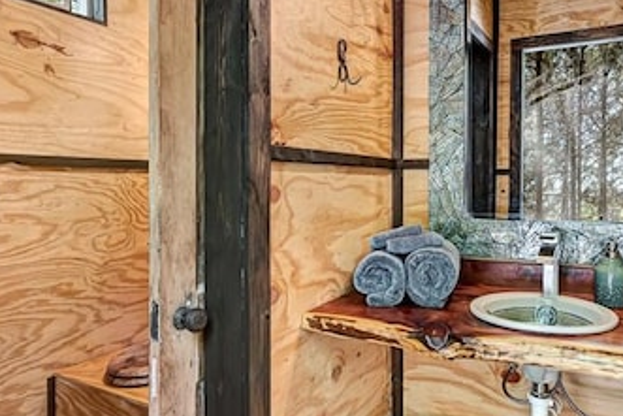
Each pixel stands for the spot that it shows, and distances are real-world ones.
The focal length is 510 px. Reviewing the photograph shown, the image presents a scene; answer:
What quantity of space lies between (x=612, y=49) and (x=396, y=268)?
933 mm

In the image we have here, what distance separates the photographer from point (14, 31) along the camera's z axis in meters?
1.94

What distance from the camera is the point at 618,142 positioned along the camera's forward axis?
1437 mm

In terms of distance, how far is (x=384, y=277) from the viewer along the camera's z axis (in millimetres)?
1424

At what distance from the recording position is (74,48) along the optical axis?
2.13 metres

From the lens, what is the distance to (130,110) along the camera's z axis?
236cm

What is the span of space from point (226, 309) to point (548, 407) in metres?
0.90

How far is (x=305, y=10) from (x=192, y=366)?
0.93 metres

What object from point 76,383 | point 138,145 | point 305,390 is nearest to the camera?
point 305,390

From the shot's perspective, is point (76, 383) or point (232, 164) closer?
point (232, 164)

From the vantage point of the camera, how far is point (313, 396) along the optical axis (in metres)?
1.42

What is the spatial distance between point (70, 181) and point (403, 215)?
134cm

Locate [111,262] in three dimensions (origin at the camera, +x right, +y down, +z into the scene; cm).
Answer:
(-86, 23, 232)

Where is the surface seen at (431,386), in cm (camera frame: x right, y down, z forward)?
(43, 63, 178)

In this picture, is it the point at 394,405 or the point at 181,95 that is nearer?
the point at 181,95

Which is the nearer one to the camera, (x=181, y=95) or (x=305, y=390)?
(x=181, y=95)

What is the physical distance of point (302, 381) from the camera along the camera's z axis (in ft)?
4.50

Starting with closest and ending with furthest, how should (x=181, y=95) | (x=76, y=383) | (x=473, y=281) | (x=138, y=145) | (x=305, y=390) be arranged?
(x=181, y=95)
(x=305, y=390)
(x=473, y=281)
(x=76, y=383)
(x=138, y=145)

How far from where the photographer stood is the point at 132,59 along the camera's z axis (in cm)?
236

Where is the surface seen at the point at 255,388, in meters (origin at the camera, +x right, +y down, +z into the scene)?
(-0.12, 0.41, 1.19)

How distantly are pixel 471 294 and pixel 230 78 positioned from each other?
947mm

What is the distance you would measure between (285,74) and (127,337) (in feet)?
5.43

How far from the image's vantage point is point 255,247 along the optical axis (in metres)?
1.18
